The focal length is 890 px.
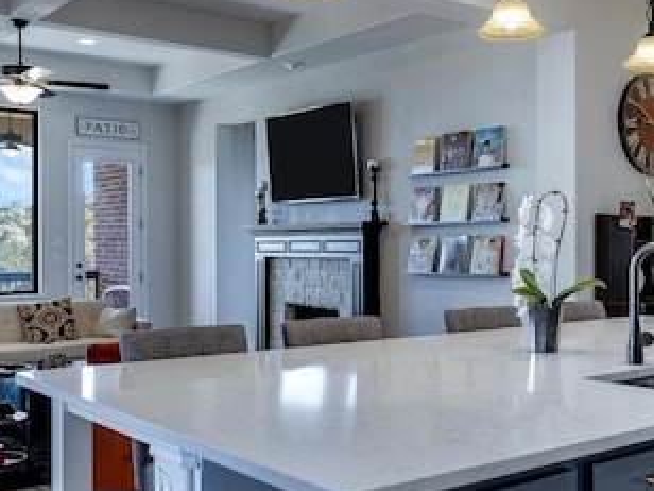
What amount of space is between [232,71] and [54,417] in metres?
5.70

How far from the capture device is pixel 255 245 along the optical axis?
28.5 ft

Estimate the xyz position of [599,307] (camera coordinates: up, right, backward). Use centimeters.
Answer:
(-30, 132, -417)

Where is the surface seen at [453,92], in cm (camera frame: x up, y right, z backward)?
(116, 96, -665)

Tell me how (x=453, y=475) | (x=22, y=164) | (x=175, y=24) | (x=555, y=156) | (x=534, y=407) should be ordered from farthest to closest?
(x=22, y=164)
(x=175, y=24)
(x=555, y=156)
(x=534, y=407)
(x=453, y=475)

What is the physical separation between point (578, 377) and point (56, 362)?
3446mm

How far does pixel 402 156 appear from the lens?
7.14 meters

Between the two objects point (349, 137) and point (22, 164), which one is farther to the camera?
point (22, 164)

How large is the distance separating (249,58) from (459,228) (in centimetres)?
226

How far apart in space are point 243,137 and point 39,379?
738 centimetres

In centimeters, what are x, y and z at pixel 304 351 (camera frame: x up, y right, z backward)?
(-36, -7, -300)

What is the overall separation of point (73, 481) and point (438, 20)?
4.14 meters

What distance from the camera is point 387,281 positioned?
725cm

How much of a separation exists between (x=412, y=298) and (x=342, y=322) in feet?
11.9

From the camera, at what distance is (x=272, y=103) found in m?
8.56

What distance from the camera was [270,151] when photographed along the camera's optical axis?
837 centimetres

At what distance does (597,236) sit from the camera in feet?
17.9

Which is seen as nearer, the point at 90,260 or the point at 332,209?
the point at 332,209

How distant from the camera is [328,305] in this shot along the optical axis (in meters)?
7.69

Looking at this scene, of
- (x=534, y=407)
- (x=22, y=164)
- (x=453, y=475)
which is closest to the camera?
(x=453, y=475)

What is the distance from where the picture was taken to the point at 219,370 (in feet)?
8.46

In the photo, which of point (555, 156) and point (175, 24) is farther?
point (175, 24)

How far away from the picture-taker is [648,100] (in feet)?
18.9
